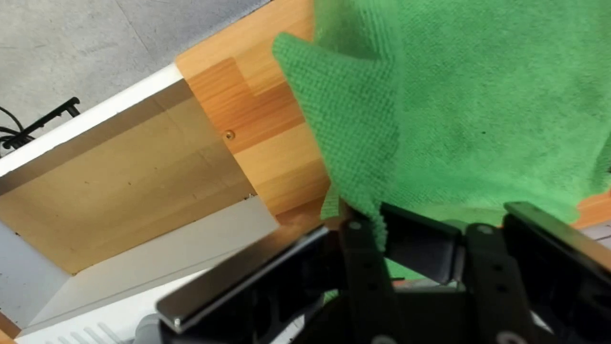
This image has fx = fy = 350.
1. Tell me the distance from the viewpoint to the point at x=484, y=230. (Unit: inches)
Estimated at 4.6in.
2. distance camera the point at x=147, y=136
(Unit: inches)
Approximately 14.0in.
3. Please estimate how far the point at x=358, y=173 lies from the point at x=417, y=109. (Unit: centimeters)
My estimate is 9.7cm.
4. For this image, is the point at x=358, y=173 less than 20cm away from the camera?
yep
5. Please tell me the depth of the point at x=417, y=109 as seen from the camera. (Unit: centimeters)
21.6cm, roughly.
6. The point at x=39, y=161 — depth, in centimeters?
38.0cm or so.
